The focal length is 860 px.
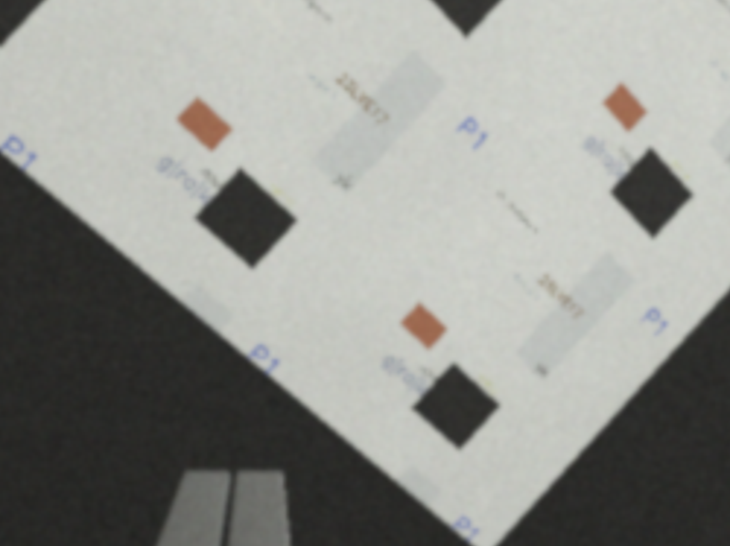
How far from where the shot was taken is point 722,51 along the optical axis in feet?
0.797

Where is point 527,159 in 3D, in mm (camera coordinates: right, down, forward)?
(44, -31, 235)

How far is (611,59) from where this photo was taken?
0.769 feet

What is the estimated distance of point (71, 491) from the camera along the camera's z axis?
8.88 inches

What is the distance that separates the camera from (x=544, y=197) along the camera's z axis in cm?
24.0

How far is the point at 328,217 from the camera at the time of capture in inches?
8.83

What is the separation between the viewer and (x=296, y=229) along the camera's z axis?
0.731 feet

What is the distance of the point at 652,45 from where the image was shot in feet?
0.776

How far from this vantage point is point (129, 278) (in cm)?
21.4

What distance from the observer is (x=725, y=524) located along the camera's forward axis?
0.944 ft
